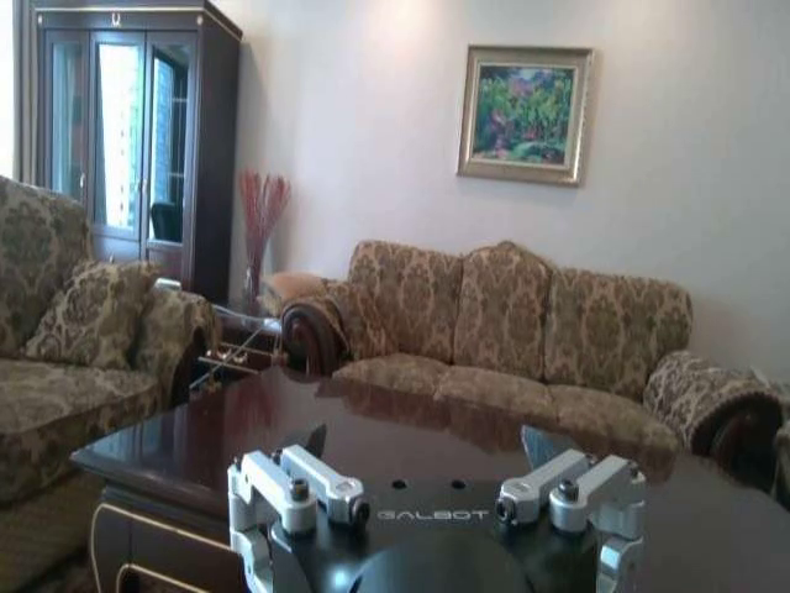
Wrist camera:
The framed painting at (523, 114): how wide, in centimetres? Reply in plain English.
The width of the framed painting at (523, 114) is 76.9 cm.

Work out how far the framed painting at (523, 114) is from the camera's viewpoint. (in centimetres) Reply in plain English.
The camera is separated from the framed painting at (523, 114) by 260.2 cm.

